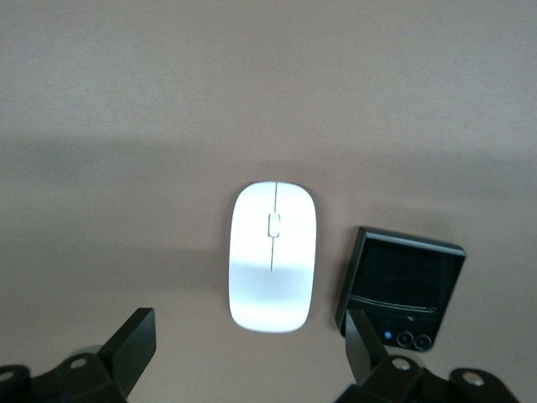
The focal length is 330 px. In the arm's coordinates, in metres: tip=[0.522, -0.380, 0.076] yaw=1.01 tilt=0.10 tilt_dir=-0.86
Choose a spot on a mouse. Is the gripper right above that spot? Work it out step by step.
Mouse: pixel (273, 238)
Going straight down, the gripper lands at: (258, 282)
Error right in the image ≈ 0.010 m
Error up in the image ≈ 0.031 m
Image right, in the arm's axes = (cos(yaw), sin(yaw)) = (cos(1.01), sin(1.01)) = (0.532, 0.847)
Image up, in the arm's axes = (-sin(yaw), cos(yaw)) = (-0.847, 0.532)
Move = error right × image right + error up × image up = 0.010 × (0.532, 0.847) + 0.031 × (-0.847, 0.532) = (-0.021, 0.025) m
Goal = tip + move = (0.522, -0.380) + (-0.021, 0.025) = (0.501, -0.355) m
Distance to move = √((-0.021)² + 0.025²) = 0.033 m
Lined up (within 0.02 m)? 0.033 ≥ 0.02, so no
